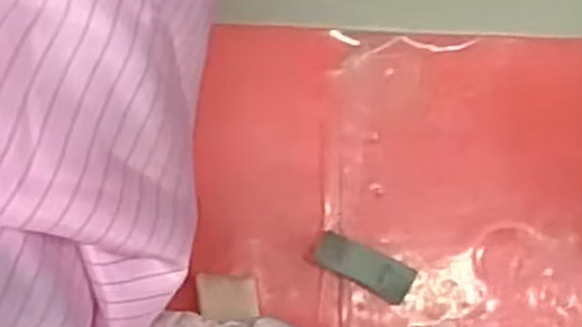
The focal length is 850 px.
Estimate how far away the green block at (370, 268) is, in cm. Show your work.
Edges: (317, 240), (411, 290)
Real size ≈ 4.4 cm
Size in pixels = sqrt((411 - 317)^2 + (290 - 240)^2) = 106 px
Depth = focal length * real size / size in pixels = 850 * 4.4 / 106 = 35.3 cm
